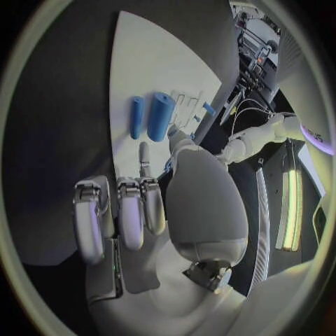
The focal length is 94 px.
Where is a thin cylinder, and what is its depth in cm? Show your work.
Location: (137, 116)
Endpoints: (135, 139), (138, 97)
Size in the image = sqrt((138 - 135)^2 + (139 - 97)^2) = 42 px
Physical size ≈ 4.9 cm
Distance = focal length * physical size / size in the image = 94 * 4.9 / 42 = 11.0 cm
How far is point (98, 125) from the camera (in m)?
0.091
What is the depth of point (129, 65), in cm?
7.2
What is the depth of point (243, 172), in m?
1.676
